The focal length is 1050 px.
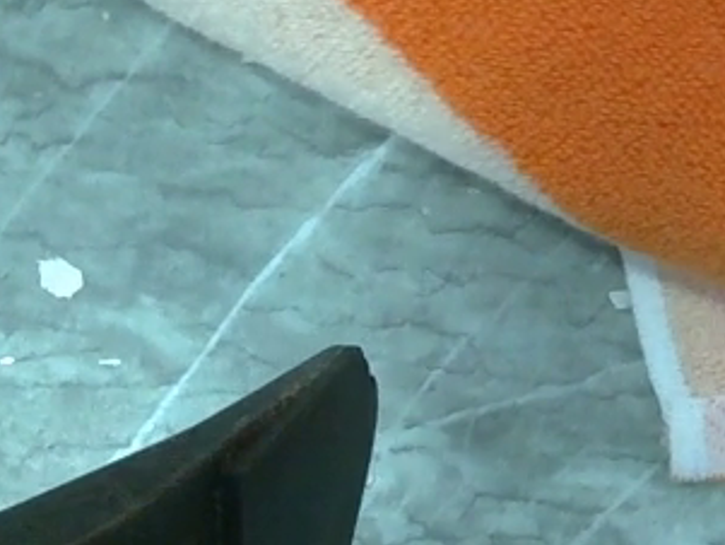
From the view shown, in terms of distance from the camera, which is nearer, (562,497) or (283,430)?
(283,430)

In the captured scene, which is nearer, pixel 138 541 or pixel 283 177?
pixel 138 541

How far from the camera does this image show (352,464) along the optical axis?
14.7 centimetres

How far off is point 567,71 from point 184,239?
0.078 m

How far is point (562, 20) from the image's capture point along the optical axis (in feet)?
0.483

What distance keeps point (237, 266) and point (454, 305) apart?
0.038m

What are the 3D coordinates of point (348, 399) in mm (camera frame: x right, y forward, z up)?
(-1, 145, -17)

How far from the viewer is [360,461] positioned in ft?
0.494

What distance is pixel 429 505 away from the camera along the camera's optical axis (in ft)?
0.641

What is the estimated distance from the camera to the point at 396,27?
6.01 inches

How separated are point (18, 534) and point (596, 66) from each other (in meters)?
0.096

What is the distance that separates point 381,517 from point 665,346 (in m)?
0.061

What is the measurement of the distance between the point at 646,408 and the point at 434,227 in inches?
1.99

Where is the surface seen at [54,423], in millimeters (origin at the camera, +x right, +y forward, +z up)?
(-52, 204, -26)

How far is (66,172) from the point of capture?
196mm

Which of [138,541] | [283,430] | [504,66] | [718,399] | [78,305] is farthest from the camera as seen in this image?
[78,305]

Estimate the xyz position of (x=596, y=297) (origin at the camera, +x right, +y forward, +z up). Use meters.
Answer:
(0.042, 0.184, -0.005)

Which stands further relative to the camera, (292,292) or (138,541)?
(292,292)

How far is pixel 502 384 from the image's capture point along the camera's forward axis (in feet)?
0.621

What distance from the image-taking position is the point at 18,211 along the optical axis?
0.198m

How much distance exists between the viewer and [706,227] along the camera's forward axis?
15.2 cm

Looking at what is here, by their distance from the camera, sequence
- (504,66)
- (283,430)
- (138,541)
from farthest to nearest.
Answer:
(504,66) → (283,430) → (138,541)
